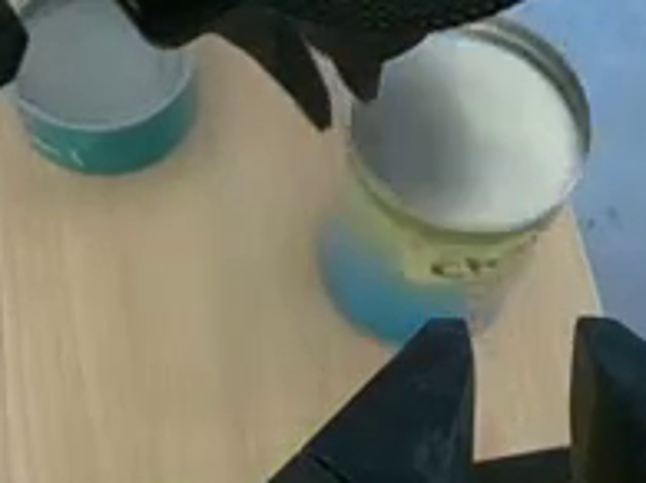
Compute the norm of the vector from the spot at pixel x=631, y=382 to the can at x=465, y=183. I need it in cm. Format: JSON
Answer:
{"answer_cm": 21.8}
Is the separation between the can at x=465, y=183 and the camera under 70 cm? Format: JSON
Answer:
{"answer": true}
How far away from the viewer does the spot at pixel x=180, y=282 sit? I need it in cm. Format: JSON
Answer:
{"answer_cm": 36.3}
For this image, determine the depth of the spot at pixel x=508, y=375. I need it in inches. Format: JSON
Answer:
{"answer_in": 14.1}
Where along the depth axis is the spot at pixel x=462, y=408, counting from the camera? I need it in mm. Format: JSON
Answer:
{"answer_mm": 86}
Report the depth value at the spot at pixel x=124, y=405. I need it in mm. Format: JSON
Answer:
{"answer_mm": 344}
